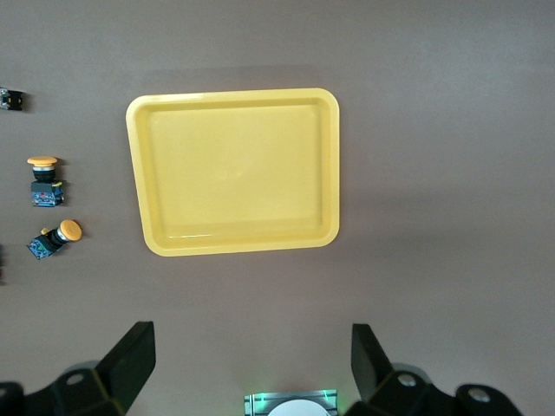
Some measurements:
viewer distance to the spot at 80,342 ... 633 millimetres
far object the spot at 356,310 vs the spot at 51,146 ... the spot at 356,310
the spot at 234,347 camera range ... 655 millimetres
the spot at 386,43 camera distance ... 532 millimetres
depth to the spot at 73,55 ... 510 millimetres
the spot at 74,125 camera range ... 535 millimetres
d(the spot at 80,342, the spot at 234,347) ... 293 millimetres
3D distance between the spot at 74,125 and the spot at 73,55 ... 106 millimetres
